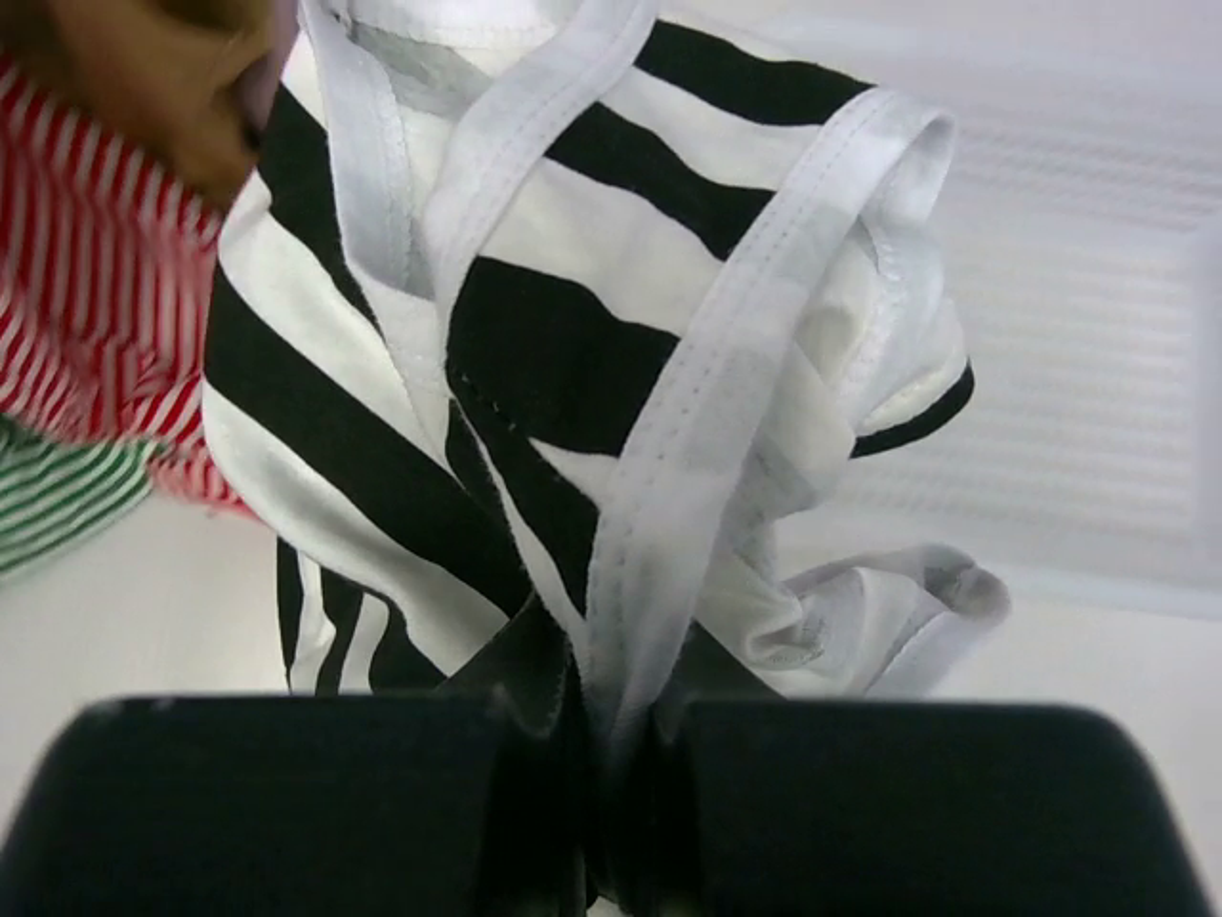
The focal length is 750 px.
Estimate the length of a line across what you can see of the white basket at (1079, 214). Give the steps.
Actual size ≈ 27.0 cm
Opposite edges: (995, 44), (995, 562)
Size in pixels = 562 − 44 = 518 px
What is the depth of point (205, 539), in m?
0.405
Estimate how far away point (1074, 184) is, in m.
0.424
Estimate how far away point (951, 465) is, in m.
0.424
